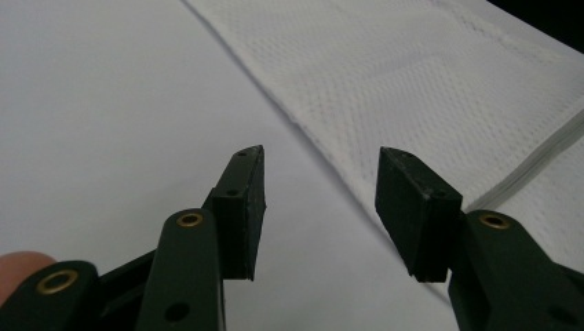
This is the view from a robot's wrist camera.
Nearer to camera: the spot at (0,242), or the spot at (416,153)?
A) the spot at (416,153)
B) the spot at (0,242)
Answer: B) the spot at (0,242)
Camera-to-spot at (266,283) range?
A) 2.5 inches
B) 5.4 inches
C) 0.5 inches
D) 1.1 inches
Answer: B) 5.4 inches
How far away does the spot at (221,206) sit from the point where this was shot?
A) 0.7 inches
B) 1.5 inches
C) 3.0 inches
D) 6.0 inches
Answer: C) 3.0 inches
What distance is the spot at (171,240) from the camera at?
A) 2.5 inches
B) 4.5 inches
C) 1.4 inches
D) 0.8 inches
Answer: A) 2.5 inches
